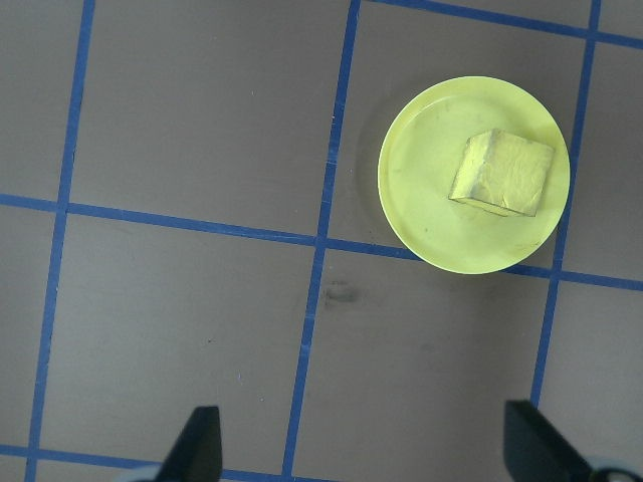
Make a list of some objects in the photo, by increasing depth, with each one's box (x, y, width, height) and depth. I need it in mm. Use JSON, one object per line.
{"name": "yellow block", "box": [449, 129, 105, 88], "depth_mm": 394}
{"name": "yellow plate", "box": [378, 76, 192, 198], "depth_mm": 449}

